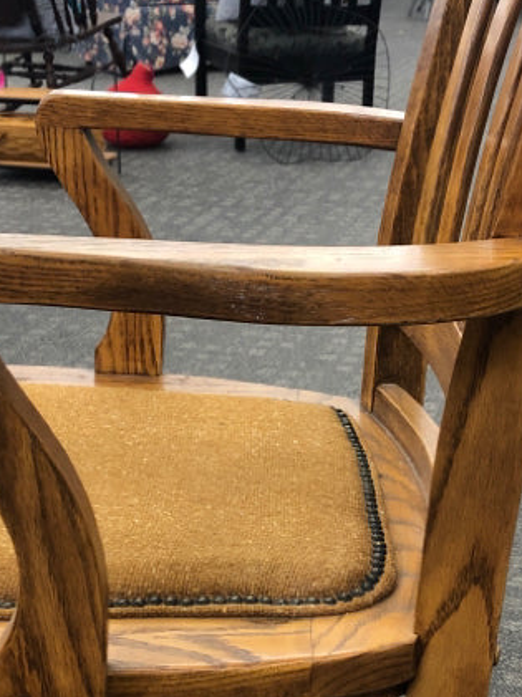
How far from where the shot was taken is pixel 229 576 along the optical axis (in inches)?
31.4

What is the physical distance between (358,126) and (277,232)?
2651 millimetres

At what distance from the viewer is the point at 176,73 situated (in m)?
6.79

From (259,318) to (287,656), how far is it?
0.22 metres

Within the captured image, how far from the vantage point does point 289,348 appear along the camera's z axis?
2.80m

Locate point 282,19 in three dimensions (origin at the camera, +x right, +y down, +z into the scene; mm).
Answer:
(77, -1177, 4733)

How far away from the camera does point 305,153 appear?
507 centimetres

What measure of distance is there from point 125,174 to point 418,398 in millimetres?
3463

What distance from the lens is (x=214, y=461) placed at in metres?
0.96

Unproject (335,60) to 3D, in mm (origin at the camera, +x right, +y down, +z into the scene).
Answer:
(270, -1038, 4763)

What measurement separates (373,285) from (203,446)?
338 millimetres

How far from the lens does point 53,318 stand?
3022 mm

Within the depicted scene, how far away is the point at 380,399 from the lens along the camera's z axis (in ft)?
3.84

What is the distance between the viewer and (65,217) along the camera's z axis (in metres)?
4.02

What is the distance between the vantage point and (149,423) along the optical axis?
1026mm

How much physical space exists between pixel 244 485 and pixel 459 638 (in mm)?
203

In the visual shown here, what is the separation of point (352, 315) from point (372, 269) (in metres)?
0.03

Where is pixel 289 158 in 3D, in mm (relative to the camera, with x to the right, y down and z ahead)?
(106, -714, 4947)
